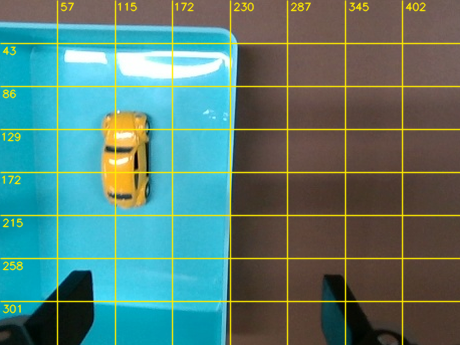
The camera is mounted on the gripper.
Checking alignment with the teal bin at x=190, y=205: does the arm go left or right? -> Left.
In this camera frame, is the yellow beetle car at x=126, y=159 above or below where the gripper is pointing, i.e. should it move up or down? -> Up.
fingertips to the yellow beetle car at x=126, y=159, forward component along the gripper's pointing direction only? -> 23.7 cm.
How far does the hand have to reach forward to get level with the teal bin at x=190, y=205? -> 27.6 cm.
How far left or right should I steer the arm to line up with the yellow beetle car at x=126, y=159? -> Left 10.0 cm.
